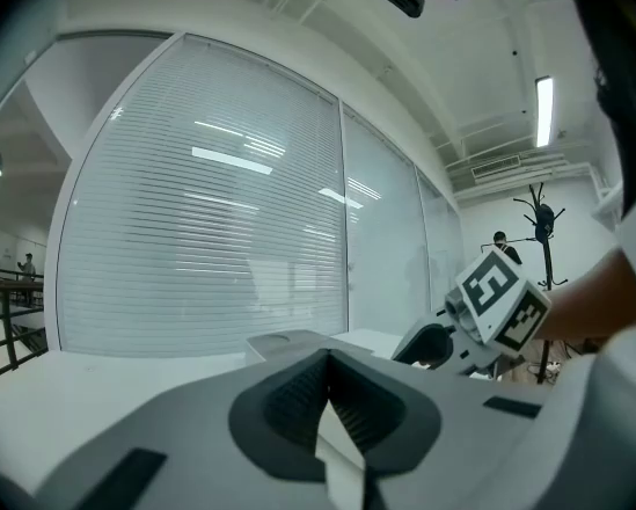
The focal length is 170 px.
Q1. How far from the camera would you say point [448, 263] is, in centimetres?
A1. 194.1 cm.

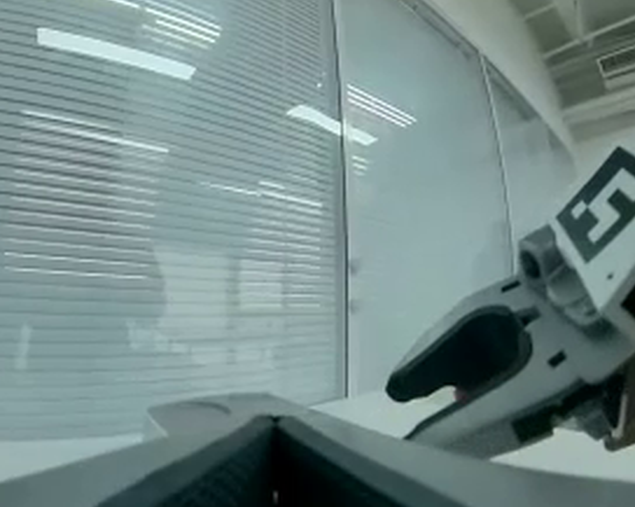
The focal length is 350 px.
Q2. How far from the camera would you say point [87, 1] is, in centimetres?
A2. 50.2 cm.

